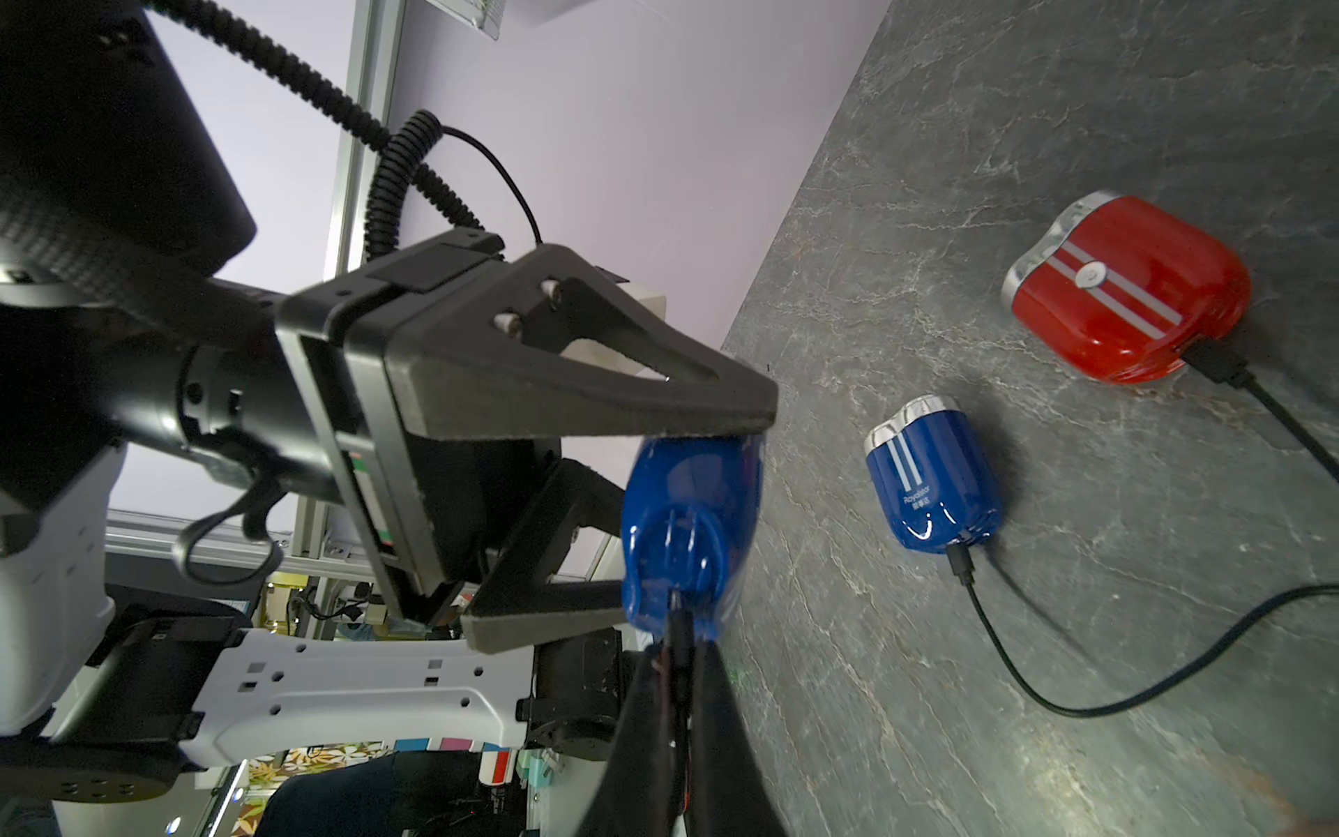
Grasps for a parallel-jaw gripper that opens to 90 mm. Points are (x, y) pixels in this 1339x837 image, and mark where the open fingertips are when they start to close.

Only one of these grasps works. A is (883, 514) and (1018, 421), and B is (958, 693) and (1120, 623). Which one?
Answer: A

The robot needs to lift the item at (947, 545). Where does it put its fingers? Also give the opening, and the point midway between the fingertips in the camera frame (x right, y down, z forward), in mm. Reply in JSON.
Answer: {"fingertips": [[886, 529], [1023, 427]], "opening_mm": 87, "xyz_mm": [141, 37, 242]}

